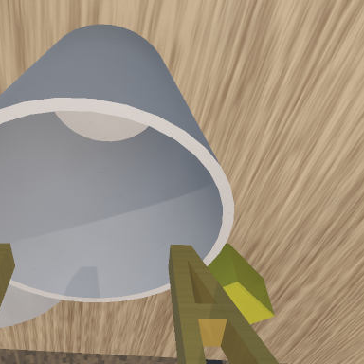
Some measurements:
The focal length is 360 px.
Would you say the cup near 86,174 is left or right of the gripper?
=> left
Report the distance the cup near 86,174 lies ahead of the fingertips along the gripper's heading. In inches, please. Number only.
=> 2.7
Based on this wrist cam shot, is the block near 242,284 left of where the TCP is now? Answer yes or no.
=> no
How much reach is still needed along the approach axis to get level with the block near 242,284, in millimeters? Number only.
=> 79
